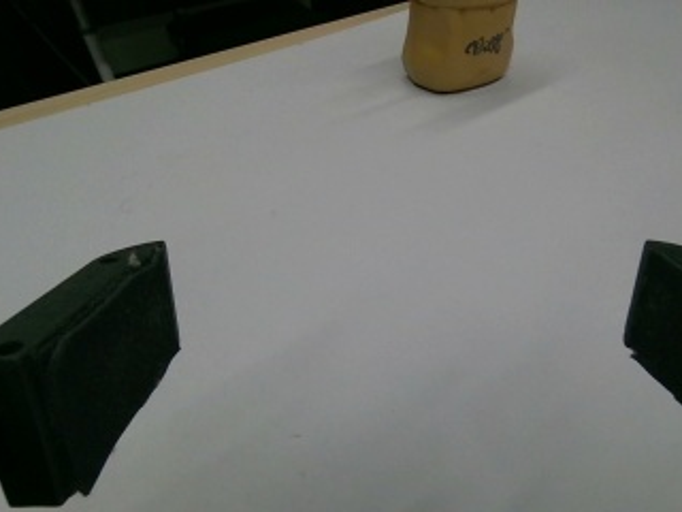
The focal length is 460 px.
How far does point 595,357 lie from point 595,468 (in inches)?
1.75

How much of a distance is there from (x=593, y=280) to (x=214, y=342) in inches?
6.58

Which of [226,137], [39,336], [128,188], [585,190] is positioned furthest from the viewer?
[226,137]

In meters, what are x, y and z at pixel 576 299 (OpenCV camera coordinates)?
(0.102, 0.019, 0.193)

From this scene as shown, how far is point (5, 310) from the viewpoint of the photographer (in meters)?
0.22

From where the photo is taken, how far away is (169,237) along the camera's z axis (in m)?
0.25

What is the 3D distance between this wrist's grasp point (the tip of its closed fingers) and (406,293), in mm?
96

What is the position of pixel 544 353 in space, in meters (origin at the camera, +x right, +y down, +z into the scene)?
(0.079, 0.038, 0.175)

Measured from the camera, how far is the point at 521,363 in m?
0.17

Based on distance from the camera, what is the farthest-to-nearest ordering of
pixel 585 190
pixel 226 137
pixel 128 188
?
1. pixel 226 137
2. pixel 128 188
3. pixel 585 190

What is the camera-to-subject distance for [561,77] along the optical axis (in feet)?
1.19

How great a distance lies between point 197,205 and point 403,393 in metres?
0.17

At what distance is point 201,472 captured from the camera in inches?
6.08

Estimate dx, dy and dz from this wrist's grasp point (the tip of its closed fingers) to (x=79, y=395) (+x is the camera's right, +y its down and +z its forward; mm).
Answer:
(-53, 17, -44)

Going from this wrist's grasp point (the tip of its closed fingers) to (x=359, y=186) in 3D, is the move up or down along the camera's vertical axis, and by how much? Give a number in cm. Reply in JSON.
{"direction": "up", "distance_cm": 4.2}

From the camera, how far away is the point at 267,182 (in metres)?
0.28

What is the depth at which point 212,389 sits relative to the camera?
17.7 centimetres

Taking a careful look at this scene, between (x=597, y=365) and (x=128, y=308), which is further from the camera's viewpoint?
(x=597, y=365)

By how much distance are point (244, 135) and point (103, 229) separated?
115mm

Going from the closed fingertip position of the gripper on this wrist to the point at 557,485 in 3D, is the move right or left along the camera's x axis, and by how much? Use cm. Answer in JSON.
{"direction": "right", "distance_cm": 5.1}

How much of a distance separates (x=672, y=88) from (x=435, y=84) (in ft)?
0.59

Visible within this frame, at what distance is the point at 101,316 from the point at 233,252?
16.5 cm

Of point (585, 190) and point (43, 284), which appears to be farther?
point (585, 190)

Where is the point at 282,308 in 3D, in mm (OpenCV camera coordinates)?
(-25, 23, 205)

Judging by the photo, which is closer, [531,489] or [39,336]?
[39,336]

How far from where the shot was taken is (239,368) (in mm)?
184

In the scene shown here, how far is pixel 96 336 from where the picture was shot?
70mm
